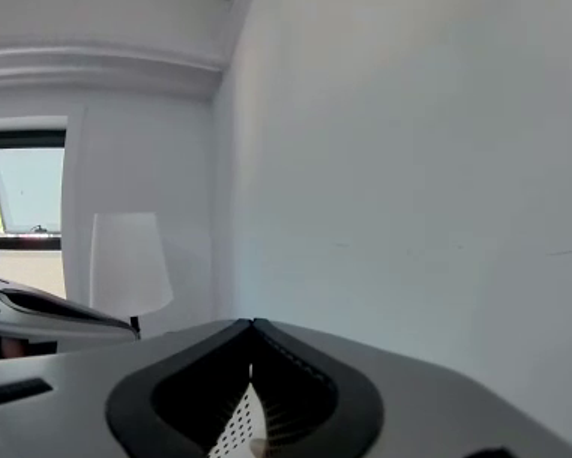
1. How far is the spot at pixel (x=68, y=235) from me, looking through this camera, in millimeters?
1084 millimeters
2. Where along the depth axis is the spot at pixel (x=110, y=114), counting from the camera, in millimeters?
1172 millimeters
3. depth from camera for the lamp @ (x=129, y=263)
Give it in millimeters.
328 millimeters
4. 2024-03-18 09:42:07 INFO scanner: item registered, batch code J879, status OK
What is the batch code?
J879
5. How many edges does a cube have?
12 edges
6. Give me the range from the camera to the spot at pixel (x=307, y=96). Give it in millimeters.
593 millimeters
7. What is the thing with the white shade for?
It is used to light up a room.
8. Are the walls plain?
Yes, they are plain.
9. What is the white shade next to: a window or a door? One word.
Window
